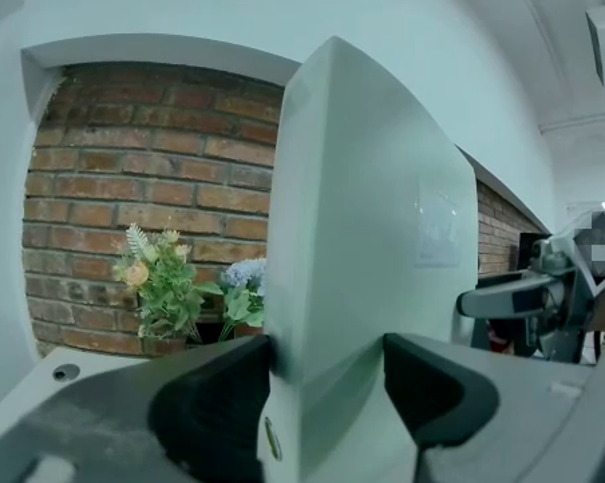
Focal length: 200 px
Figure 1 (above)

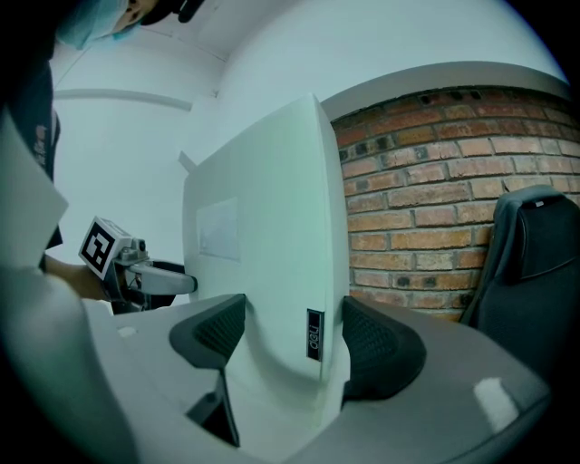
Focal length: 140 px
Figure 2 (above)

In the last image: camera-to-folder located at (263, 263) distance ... 0.09 m
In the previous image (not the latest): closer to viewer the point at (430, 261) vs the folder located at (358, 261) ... The folder located at (358, 261)
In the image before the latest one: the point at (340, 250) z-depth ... 0.07 m
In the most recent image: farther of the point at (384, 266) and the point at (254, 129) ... The point at (384, 266)
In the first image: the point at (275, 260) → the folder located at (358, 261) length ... 0.04 m
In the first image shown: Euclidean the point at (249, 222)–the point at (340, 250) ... 0.41 m
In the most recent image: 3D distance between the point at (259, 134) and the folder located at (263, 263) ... 0.10 m
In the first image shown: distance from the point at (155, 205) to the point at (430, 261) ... 0.48 m
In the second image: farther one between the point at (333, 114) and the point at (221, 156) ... The point at (333, 114)
